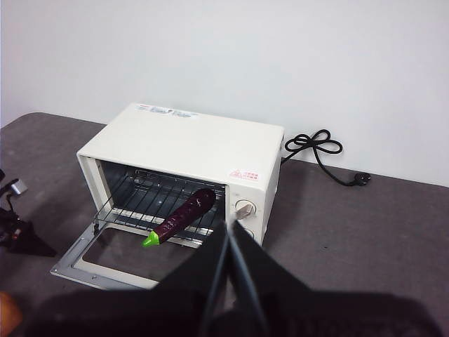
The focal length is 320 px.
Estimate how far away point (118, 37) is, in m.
0.85
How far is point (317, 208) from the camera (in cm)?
76.8
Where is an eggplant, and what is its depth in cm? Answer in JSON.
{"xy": [201, 200], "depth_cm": 60.6}
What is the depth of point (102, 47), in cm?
87.9
